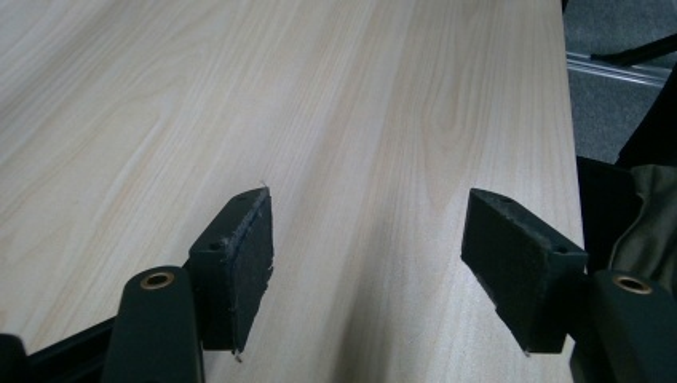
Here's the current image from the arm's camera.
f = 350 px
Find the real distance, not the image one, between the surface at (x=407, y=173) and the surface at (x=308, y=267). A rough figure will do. 71 mm.
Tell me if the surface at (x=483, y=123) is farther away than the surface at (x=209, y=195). Yes.
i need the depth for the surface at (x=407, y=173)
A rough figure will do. 182 mm.
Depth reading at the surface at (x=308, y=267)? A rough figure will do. 156 mm.
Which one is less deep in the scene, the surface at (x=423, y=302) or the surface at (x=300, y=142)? The surface at (x=423, y=302).
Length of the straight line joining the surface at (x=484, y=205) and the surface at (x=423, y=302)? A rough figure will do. 72 mm.
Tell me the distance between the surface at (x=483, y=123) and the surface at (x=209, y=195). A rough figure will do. 156 mm.
